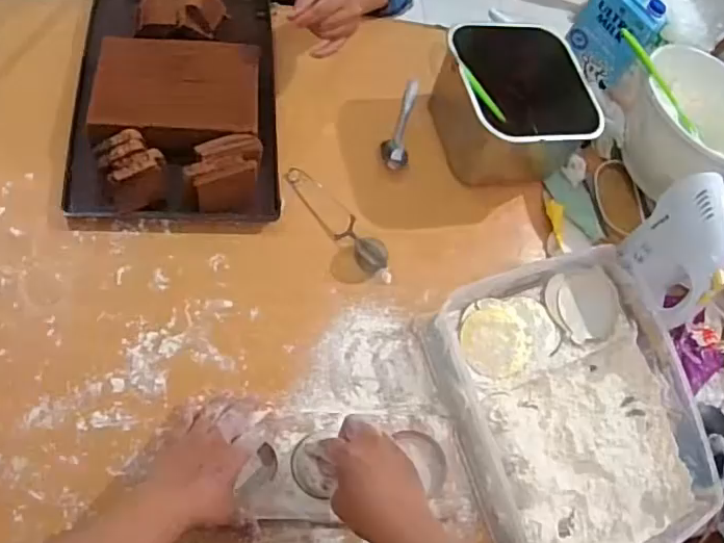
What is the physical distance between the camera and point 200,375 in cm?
62.5

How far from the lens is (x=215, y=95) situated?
68.3cm

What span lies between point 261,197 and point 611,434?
0.484 m

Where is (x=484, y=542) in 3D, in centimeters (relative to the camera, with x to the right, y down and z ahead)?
(13.9, 28.6, 63.4)

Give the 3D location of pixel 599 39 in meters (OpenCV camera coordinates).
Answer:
(0.341, -0.318, 0.812)

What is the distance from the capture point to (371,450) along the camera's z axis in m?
0.516

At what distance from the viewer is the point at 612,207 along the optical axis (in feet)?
2.760

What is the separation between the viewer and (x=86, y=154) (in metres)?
0.649

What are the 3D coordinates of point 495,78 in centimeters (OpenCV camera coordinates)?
(18.2, -25.2, 81.0)

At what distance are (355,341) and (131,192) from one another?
287 millimetres

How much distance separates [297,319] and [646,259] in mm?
423

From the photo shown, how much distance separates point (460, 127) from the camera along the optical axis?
0.818m

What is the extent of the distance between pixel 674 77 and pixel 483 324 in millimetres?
515

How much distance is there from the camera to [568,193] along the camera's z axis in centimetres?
82.0

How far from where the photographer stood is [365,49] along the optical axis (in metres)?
0.839

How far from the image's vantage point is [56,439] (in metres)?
0.559
